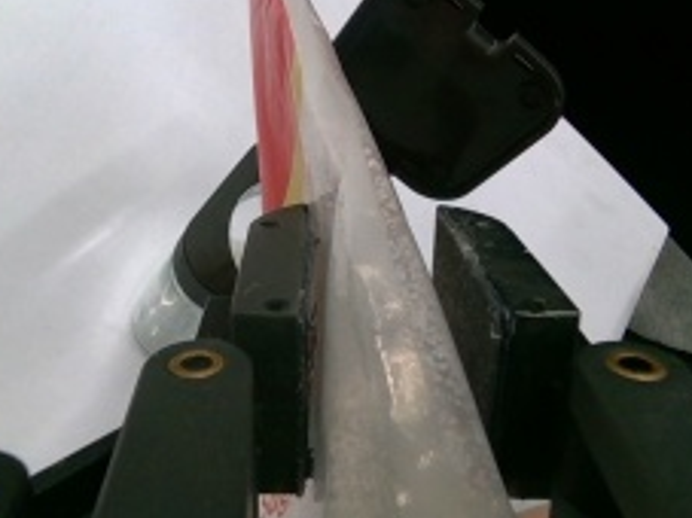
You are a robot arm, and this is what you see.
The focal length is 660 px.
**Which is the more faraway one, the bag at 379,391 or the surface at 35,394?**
The surface at 35,394 is deeper.

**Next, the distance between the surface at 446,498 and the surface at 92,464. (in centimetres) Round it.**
About 4 cm apart.

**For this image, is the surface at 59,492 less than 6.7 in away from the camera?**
Yes

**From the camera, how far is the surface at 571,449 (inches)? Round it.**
The depth is 3 in.

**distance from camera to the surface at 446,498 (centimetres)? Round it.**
It's about 7 cm away.

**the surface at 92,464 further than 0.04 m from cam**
Yes

